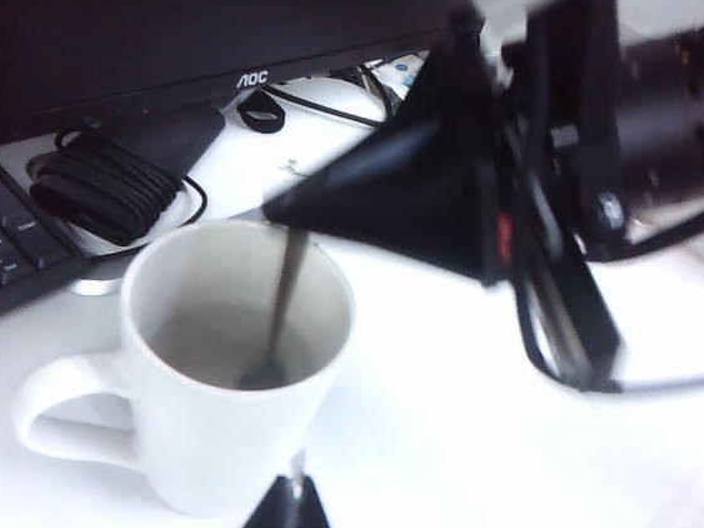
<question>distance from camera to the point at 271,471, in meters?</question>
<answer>roughly 0.239m</answer>
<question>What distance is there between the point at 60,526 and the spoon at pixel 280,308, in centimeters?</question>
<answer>roughly 13.3cm</answer>
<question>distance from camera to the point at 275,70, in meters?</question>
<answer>roughly 0.373m</answer>
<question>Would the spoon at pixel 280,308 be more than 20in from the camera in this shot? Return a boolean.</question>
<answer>false</answer>
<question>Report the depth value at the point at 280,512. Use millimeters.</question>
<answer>roughly 87mm</answer>
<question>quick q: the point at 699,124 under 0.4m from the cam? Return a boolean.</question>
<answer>true</answer>
